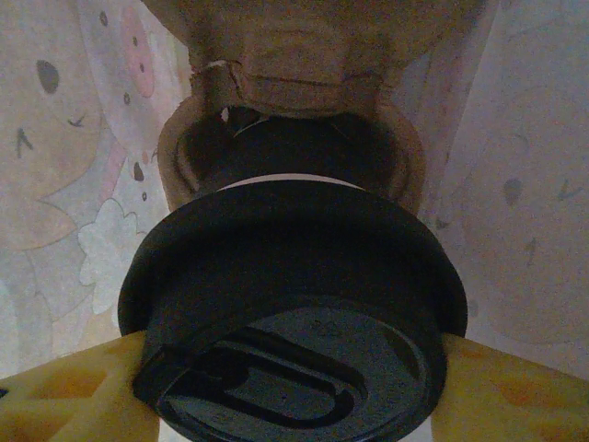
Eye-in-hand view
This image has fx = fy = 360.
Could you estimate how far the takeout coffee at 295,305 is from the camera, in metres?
0.064 m

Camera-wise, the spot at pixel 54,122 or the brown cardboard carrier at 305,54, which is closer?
The brown cardboard carrier at 305,54

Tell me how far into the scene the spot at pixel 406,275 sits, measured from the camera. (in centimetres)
7.6 cm

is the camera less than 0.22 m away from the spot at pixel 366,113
Yes

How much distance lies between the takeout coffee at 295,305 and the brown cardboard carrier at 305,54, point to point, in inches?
3.4 in

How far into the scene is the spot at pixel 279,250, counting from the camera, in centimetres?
7.1 cm

